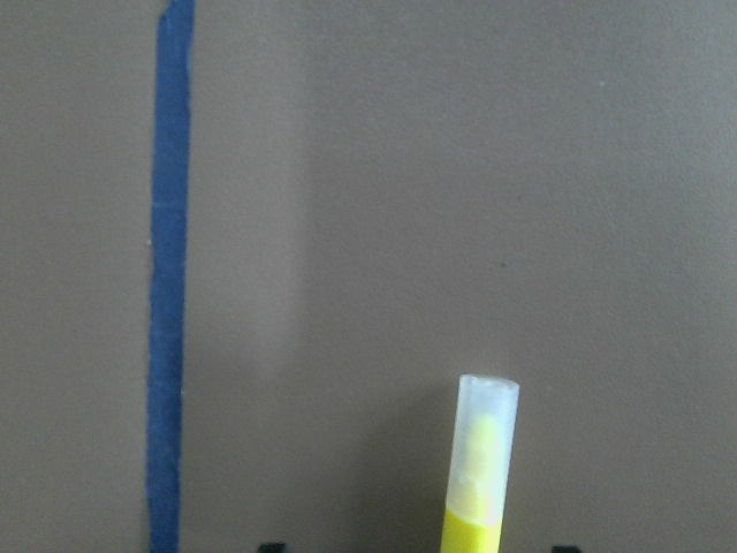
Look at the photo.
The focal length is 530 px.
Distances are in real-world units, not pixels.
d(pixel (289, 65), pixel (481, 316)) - 88 millimetres
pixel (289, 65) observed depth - 147 millimetres
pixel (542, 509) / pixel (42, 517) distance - 146 millimetres
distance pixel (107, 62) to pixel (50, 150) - 29 millimetres
